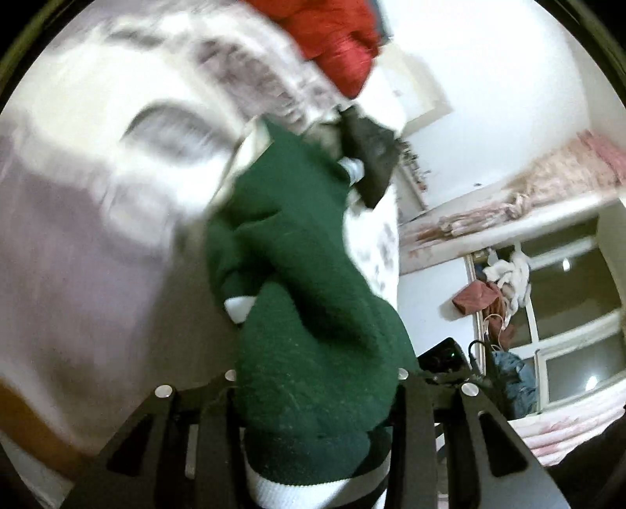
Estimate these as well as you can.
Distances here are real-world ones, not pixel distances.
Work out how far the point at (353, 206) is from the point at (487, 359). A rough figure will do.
119 cm.
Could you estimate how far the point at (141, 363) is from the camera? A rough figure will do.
20 cm.
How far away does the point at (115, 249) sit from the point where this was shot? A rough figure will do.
21 cm.
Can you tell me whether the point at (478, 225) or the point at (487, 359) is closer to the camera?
The point at (487, 359).
